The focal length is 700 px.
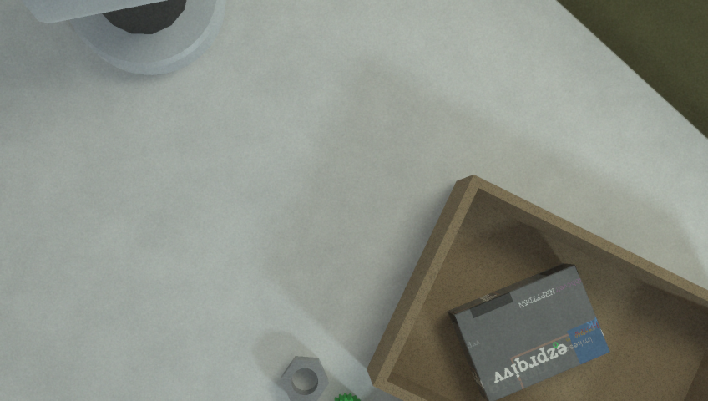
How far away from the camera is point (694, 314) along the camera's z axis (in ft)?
2.25

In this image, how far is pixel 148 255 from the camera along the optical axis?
2.180ft

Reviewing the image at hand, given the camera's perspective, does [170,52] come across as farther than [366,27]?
No

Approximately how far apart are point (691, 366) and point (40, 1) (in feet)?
2.15

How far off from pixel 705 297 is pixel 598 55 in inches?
9.90

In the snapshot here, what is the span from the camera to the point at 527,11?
69.6 centimetres

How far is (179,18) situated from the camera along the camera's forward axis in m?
0.64

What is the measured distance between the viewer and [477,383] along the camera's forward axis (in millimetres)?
661

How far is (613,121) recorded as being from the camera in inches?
27.38

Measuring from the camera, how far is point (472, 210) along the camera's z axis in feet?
2.23

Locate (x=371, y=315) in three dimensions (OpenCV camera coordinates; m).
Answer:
(0.017, 0.110, 0.673)

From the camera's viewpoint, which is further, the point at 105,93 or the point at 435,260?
the point at 105,93

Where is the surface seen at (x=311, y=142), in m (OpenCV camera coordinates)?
(-0.041, -0.056, 0.678)

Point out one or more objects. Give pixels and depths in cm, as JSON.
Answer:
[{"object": "nut", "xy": [311, 393], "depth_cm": 64.9}, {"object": "box", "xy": [528, 332], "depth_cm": 64.3}]

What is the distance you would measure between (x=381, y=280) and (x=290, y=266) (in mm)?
88

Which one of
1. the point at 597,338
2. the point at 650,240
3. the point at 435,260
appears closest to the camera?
the point at 435,260

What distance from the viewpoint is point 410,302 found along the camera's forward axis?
61.3 centimetres

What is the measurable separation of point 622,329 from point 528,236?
0.13 m
